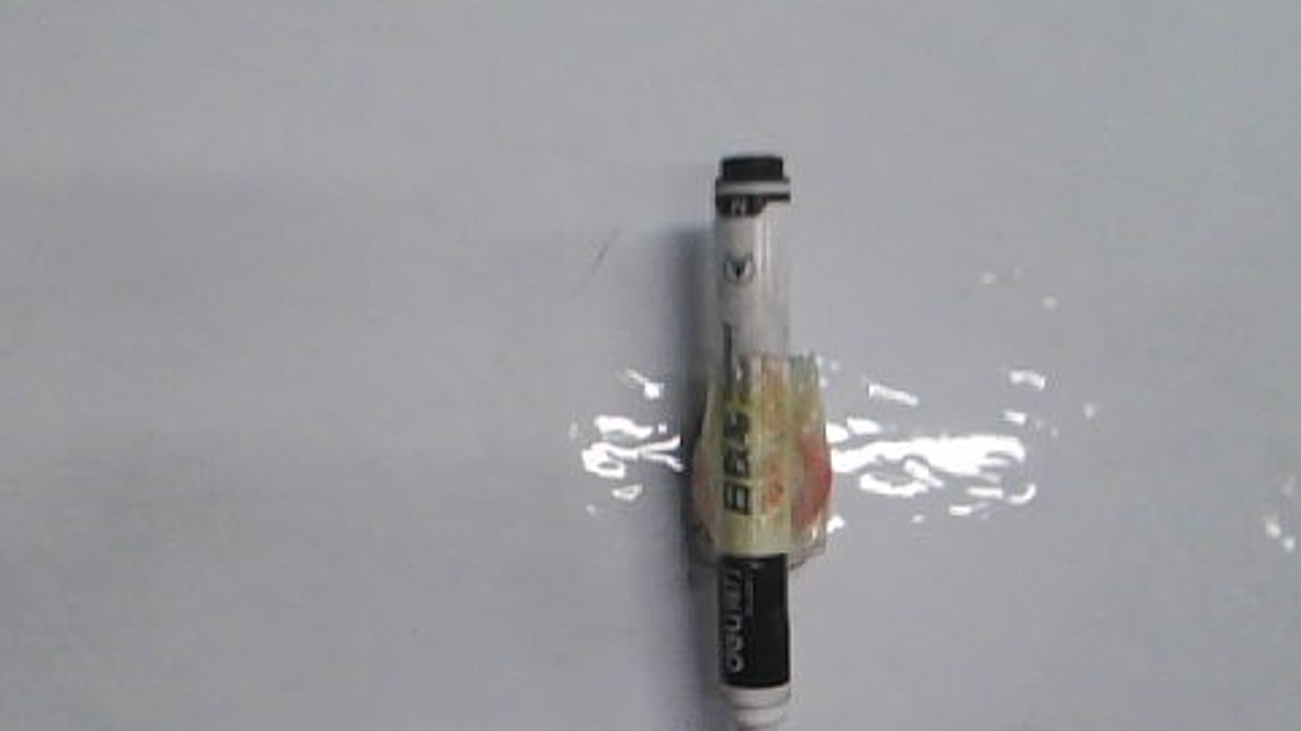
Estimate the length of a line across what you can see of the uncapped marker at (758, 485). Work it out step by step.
Actual size ≈ 1.5 cm
Endpoints: (720, 487), (795, 485)
Size in pixels = √((795 - 720)² + (487 - 485)²) = 75 px
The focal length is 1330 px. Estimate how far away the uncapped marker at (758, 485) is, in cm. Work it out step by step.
Distance from the camera = focal length × actual size / size in pixels = 1330 × 1.5 / 75 = 26.6 cm
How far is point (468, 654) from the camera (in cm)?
29.0
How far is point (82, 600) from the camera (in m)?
0.28
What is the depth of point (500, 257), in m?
0.28
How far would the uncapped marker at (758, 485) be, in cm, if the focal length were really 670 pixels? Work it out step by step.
Distance from the camera = focal length × actual size / size in pixels = 670 × 1.5 / 75 = 13.4 cm
